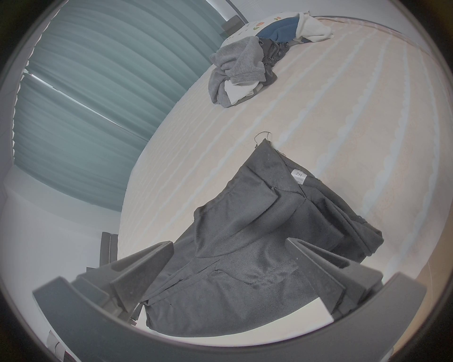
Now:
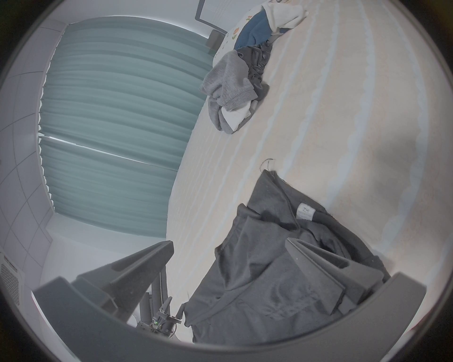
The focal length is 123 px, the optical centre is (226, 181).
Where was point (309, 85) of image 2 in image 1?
[315, 86]
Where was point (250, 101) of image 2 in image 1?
[258, 82]
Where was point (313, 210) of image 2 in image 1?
[305, 175]
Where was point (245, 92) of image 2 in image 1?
[257, 72]
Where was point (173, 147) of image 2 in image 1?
[151, 115]
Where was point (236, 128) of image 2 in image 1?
[235, 102]
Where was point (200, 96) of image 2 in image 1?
[195, 71]
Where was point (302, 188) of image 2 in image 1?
[295, 159]
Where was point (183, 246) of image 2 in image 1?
[144, 216]
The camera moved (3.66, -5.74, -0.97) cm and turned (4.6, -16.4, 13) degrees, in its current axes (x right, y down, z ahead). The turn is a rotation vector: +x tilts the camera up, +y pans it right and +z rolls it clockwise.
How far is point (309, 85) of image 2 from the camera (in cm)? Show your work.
Match in image 1: (315, 86)
Lens distortion: too large to triangulate
Depth by eye ~ 14.7 cm
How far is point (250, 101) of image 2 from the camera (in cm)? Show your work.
Match in image 1: (258, 82)
Lens distortion: too large to triangulate
Depth by eye ~ 24.5 cm
